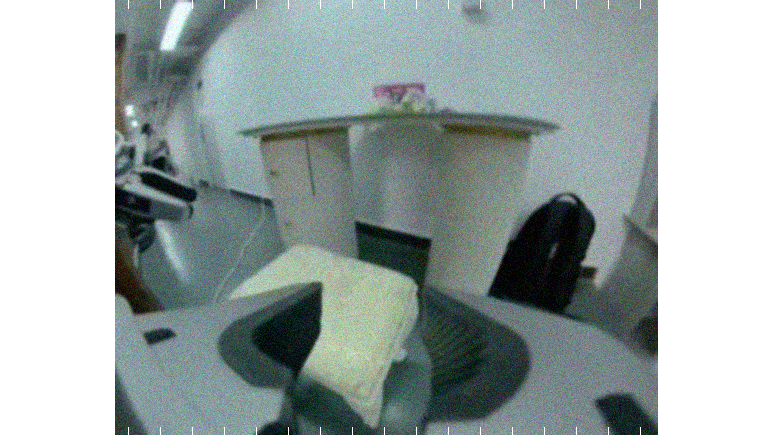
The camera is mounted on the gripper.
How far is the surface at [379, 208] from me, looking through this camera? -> 113.8 cm
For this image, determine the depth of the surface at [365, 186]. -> 111.1 cm
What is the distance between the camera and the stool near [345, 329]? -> 30.3 cm
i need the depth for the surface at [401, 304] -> 35.5 cm
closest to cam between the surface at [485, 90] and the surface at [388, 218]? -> the surface at [485, 90]
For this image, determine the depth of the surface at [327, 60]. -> 82.3 cm
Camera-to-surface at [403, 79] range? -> 74.5 cm
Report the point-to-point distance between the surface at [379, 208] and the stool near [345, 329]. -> 87.6 cm
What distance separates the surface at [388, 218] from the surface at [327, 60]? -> 105.4 cm
